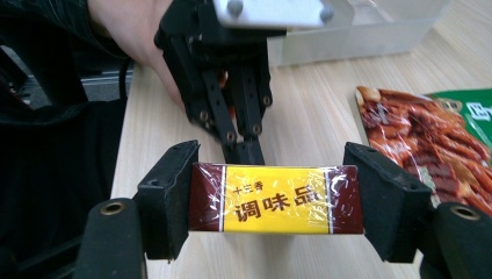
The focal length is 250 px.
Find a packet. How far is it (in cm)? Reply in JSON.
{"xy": [250, 199], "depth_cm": 8.4}
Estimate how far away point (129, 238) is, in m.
0.054
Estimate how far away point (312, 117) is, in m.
0.259
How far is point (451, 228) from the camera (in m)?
0.057
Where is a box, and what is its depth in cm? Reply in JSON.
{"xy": [376, 27], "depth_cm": 27.0}
